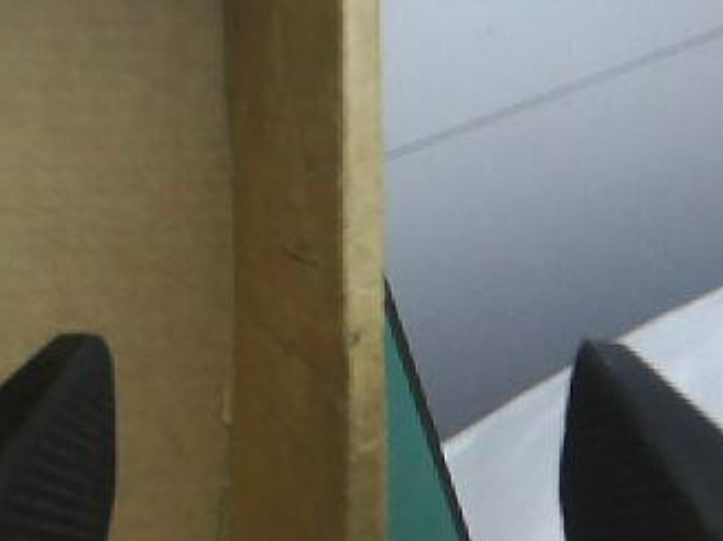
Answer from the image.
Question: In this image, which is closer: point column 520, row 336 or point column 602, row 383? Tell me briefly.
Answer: Point column 602, row 383 sits closer.

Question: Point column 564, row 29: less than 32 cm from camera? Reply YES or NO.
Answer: NO

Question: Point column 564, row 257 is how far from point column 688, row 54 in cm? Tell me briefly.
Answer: Estimated: 12.4 cm.

